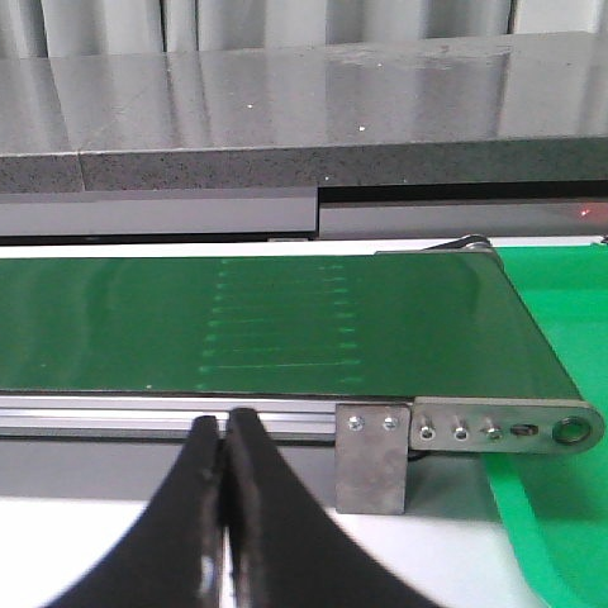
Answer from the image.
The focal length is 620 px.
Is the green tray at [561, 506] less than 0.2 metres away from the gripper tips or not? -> No
